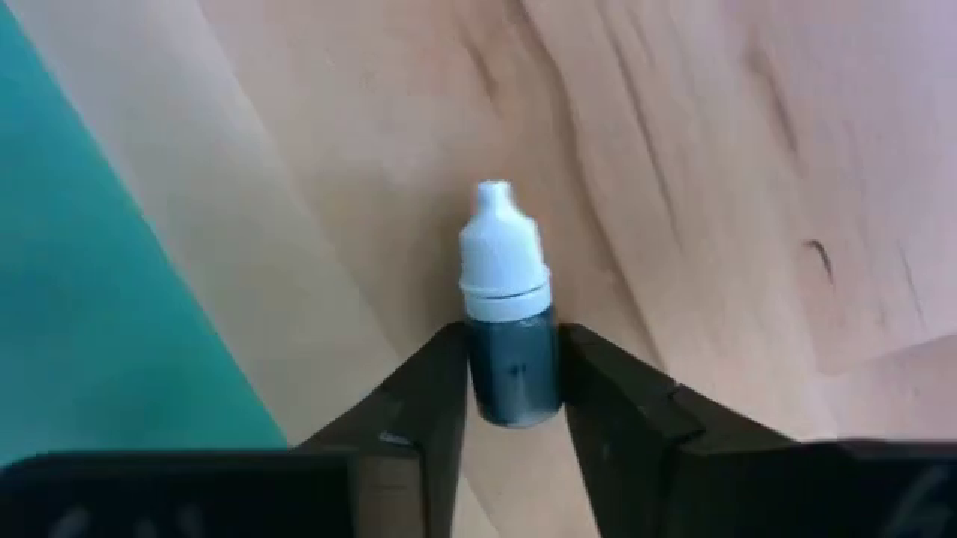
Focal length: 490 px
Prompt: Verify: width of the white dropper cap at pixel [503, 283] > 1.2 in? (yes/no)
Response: No.

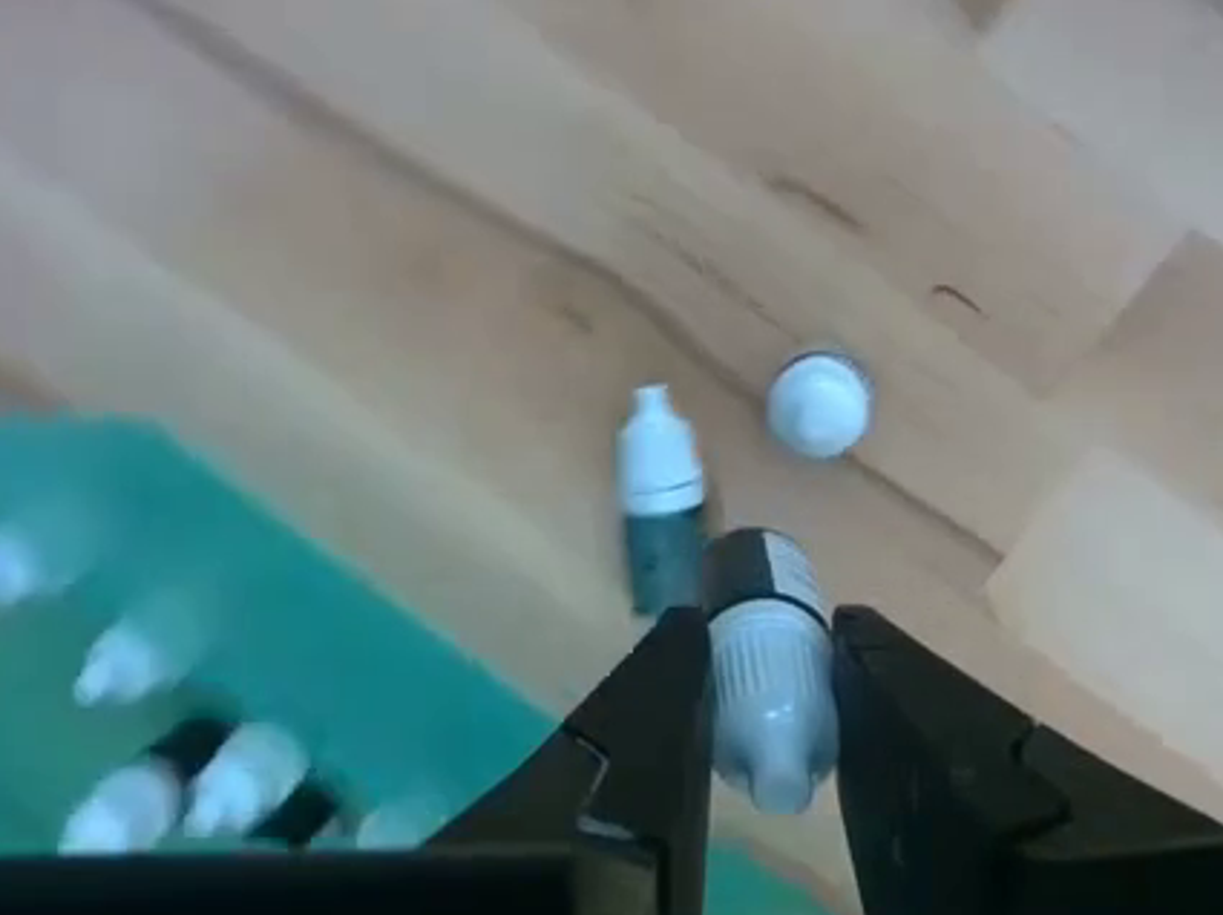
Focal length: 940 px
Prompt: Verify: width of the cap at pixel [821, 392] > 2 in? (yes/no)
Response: No.

